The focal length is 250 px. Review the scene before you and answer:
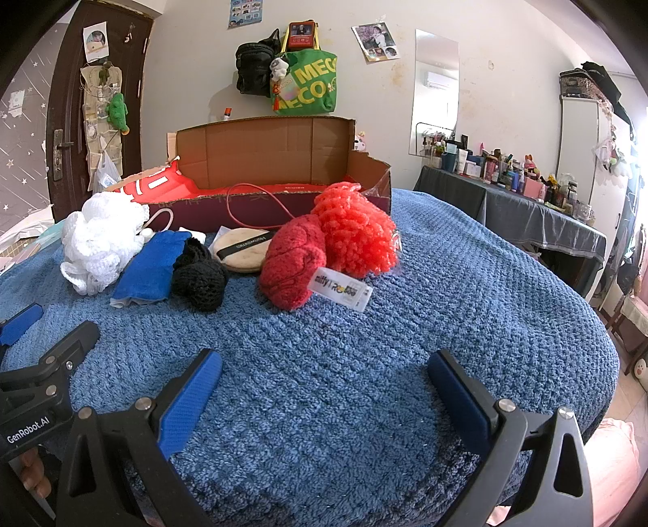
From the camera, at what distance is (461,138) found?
1.161 metres

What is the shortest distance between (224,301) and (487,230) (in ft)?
1.177

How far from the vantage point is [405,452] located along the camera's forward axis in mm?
69

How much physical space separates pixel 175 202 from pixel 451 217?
0.362 meters

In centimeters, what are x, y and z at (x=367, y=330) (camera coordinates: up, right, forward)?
(-2.5, 2.2, 12.6)

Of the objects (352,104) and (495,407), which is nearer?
(495,407)

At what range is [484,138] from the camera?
1.140 meters

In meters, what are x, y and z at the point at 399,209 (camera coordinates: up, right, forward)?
(0.107, 0.111, 0.348)

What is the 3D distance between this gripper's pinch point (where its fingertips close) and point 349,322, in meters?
0.019

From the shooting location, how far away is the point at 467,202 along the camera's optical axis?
82.3 cm

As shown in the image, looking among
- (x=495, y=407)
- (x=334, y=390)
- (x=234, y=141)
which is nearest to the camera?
(x=495, y=407)

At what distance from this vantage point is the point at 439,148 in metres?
1.149

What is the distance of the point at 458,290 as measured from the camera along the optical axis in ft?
0.524

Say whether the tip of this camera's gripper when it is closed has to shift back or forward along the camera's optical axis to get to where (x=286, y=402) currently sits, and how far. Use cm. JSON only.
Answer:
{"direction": "back", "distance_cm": 4.3}

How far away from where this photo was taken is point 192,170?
16.24 inches

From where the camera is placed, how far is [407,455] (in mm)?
68

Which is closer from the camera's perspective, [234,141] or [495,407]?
[495,407]

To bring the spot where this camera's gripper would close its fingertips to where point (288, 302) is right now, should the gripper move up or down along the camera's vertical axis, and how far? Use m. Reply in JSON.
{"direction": "up", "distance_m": 0.025}

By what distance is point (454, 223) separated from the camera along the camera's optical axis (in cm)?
30.5

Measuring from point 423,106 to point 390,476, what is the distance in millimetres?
1579

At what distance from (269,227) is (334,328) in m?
0.145

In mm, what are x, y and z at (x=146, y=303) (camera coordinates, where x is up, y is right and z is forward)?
(-14, -117, 132)

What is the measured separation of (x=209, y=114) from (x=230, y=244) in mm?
1457

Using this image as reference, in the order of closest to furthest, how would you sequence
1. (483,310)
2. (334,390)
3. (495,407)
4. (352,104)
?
(495,407) → (334,390) → (483,310) → (352,104)

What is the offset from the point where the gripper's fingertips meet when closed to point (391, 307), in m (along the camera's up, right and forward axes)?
(0.021, 0.039, 0.015)

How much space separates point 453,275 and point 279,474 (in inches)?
6.93

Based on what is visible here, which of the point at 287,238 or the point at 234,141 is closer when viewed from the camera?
the point at 287,238
